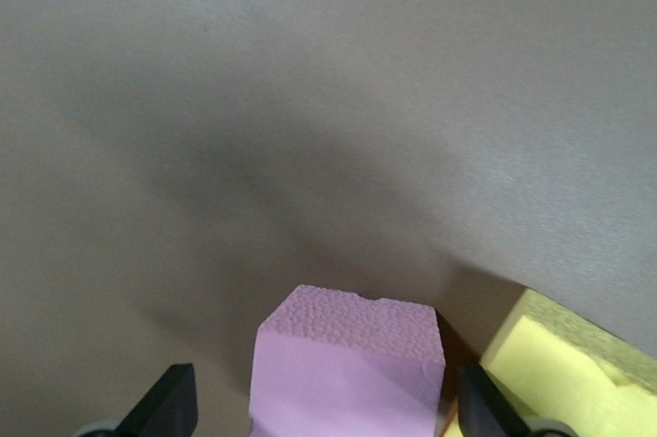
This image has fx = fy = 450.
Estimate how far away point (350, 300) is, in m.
0.186
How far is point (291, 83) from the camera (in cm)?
19.2
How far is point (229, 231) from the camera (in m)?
0.200
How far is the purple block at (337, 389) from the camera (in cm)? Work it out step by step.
Actual size ≈ 5.7 cm
Edges: (253, 381), (437, 400)
Size in the image = sqrt((437 - 253)^2 + (400 - 381)^2) = 185 px
Depth = focal length * actual size / size in the image = 450 * 5.7 / 185 = 13.9 cm
